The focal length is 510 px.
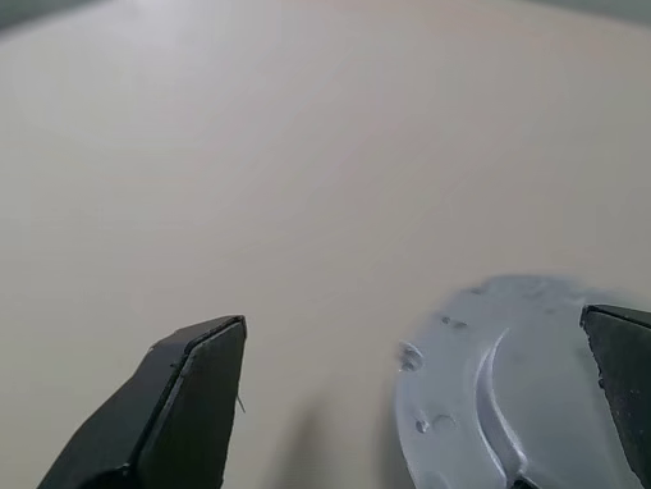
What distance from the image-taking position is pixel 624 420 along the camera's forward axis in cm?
8.4

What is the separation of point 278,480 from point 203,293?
7.3 centimetres

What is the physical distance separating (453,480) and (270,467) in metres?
0.05

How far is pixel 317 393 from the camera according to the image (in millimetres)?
144

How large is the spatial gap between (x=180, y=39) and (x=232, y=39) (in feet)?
0.11

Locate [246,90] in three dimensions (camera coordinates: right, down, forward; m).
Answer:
(-0.045, -0.087, 0.294)

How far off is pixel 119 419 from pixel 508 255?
15.8 cm

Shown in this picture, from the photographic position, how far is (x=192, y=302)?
0.566 ft

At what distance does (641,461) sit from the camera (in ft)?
0.26

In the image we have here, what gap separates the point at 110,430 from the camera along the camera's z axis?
65 mm

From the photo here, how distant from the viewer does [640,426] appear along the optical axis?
7.9 cm

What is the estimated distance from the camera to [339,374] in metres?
0.15

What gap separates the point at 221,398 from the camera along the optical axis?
0.09 metres

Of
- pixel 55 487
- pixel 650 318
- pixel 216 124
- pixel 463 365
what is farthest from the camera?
pixel 216 124

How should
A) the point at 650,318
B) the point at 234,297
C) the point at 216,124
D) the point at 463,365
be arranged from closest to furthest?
1. the point at 650,318
2. the point at 463,365
3. the point at 234,297
4. the point at 216,124

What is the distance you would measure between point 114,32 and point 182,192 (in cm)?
19.3

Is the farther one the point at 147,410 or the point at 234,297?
the point at 234,297

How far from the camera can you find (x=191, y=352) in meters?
0.08

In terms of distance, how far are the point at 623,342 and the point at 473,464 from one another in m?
0.04

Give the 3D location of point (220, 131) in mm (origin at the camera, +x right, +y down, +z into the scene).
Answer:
(-52, -56, 258)

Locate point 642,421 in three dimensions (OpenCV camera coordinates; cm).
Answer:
(5.3, 2.9, 7.9)

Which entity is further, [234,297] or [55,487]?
[234,297]

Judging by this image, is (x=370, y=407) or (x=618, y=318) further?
(x=370, y=407)
